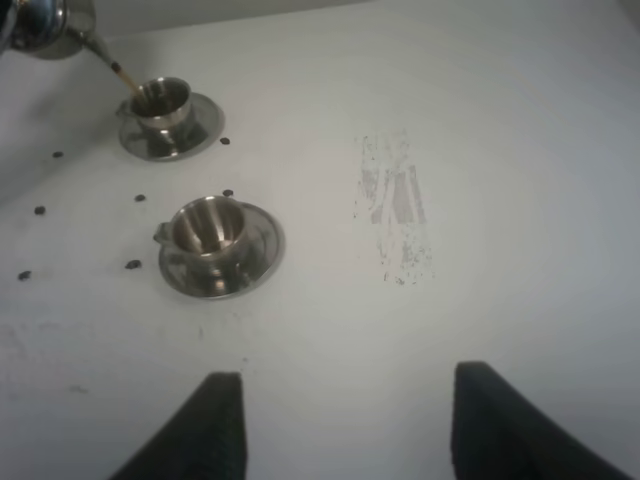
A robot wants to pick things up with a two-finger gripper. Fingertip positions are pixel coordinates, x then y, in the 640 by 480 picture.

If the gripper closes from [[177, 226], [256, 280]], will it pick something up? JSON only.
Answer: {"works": true}

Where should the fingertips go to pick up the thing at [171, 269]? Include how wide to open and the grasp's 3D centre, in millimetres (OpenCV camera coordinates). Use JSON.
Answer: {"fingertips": [[166, 281], [273, 241]], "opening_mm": 84, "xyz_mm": [-73, 13, 450]}

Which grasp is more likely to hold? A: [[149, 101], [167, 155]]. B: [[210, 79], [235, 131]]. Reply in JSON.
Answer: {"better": "A", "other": "misses"}

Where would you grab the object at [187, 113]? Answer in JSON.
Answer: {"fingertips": [[132, 147], [211, 115]]}

